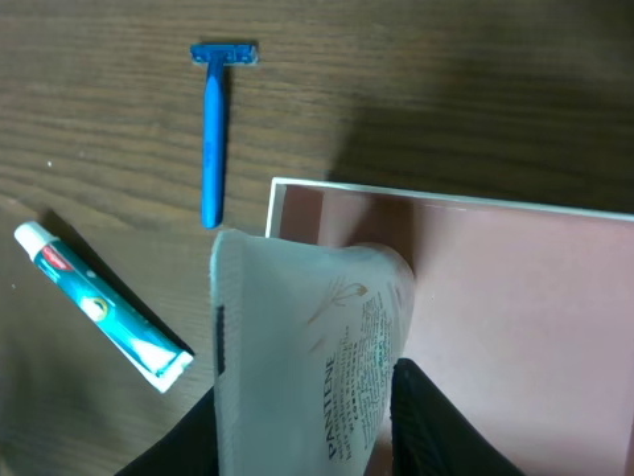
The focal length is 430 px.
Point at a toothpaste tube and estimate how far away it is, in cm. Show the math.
Location: (160, 358)
Opposite edges: (15, 232), (178, 375)
Size in the image = √((178 - 15)² + (375 - 232)²) = 217 px
True size ≈ 14.6 cm
Depth = focal length × true size / size in the image = 430 × 14.6 / 217 = 28.9 cm
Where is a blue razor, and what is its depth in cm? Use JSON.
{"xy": [218, 54], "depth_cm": 25.8}
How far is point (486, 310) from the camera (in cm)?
24.4
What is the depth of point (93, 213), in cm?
29.5
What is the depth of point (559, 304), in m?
0.236
